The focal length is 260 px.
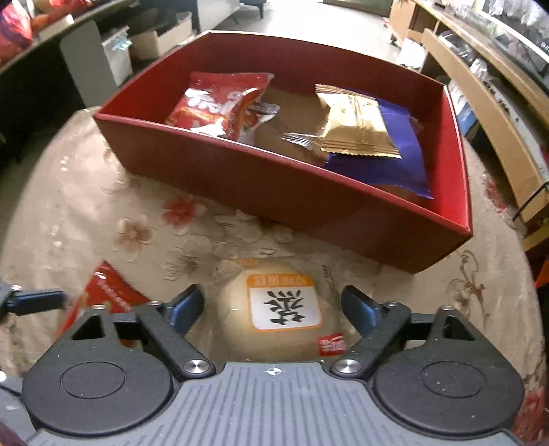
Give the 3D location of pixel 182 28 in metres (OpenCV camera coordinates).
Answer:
(-0.329, -0.724, 0.652)

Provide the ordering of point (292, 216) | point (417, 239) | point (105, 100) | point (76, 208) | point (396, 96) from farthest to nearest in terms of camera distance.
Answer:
point (105, 100) > point (396, 96) > point (76, 208) > point (292, 216) > point (417, 239)

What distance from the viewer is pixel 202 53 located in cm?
23.5

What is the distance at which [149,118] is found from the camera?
0.212m

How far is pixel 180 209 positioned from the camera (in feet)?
0.633

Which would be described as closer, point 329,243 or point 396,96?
point 329,243

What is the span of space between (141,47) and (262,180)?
81.7 centimetres

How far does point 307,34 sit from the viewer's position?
1059 mm

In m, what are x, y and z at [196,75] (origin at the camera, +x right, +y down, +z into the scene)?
(-0.073, -0.146, 0.199)

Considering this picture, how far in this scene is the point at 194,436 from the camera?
0.110 feet

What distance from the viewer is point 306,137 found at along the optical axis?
19.2 cm

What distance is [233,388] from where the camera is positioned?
4.8 cm

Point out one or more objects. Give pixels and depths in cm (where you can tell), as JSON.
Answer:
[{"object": "purple packet", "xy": [407, 155], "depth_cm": 15.0}, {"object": "orange label", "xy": [283, 309]}, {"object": "red bag", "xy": [220, 103], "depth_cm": 19.2}, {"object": "gold packet", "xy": [353, 124], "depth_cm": 14.5}]

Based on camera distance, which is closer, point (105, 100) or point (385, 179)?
point (385, 179)

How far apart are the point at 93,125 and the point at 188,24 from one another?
767 millimetres

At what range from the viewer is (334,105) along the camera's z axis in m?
0.157

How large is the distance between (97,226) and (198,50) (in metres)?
0.217
